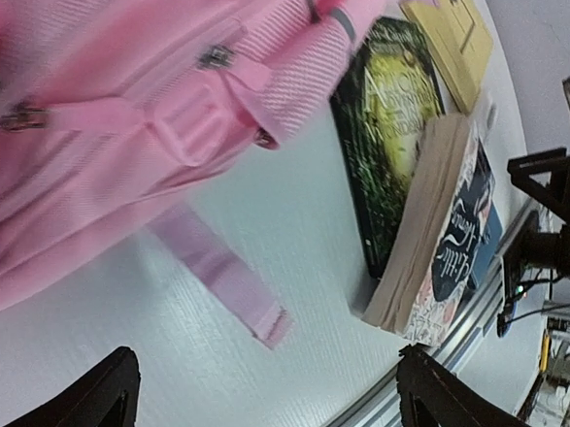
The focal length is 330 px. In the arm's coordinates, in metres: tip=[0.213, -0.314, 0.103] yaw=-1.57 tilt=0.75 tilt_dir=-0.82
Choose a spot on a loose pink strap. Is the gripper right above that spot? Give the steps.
Loose pink strap: at (217, 282)
Where the gripper would land: (174, 295)
Offset right in the image ≈ 0.025 m
Offset up in the image ≈ 0.006 m
Image right, in the arm's axes = (cos(yaw), sin(yaw)) = (cos(-1.57), sin(-1.57)) = (0.001, -1.000)
Image up, in the arm's axes = (-sin(yaw), cos(yaw)) = (1.000, 0.001)
Move = offset right * image right + offset up * image up = 0.025 * (0.001, -1.000) + 0.006 * (1.000, 0.001) = (0.006, -0.025) m
Goal = tip + move = (0.213, -0.314) + (0.006, -0.025) = (0.219, -0.339) m
Length of the move = sqrt(0.006^2 + (-0.025)^2) = 0.026 m
Lined up (within 0.02 m)? 0.026 >= 0.02, so no
